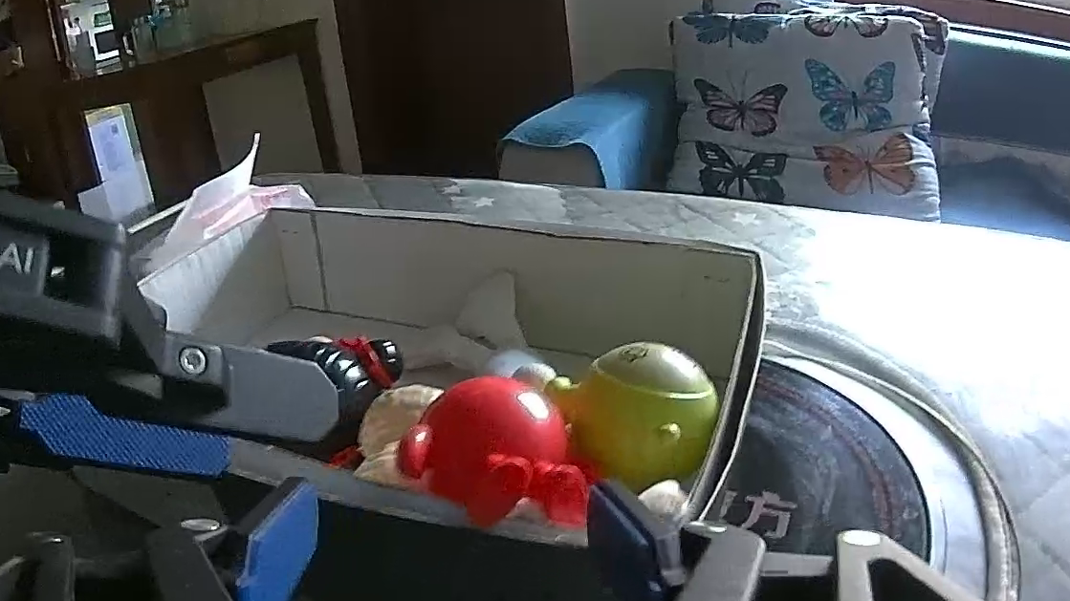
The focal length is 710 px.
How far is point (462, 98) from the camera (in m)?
2.44
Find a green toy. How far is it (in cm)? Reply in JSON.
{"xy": [640, 416], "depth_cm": 20.3}
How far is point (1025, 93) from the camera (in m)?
1.22
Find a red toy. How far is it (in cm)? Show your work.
Position in the image: (491, 445)
Opposite edges: (398, 451), (568, 451)
Apparent size = 568 − 398 = 170 px
Actual size ≈ 4.8 cm
Depth = focal length × actual size ÷ apparent size = 710 × 4.8 ÷ 170 = 20.0 cm
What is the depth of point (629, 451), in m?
0.20
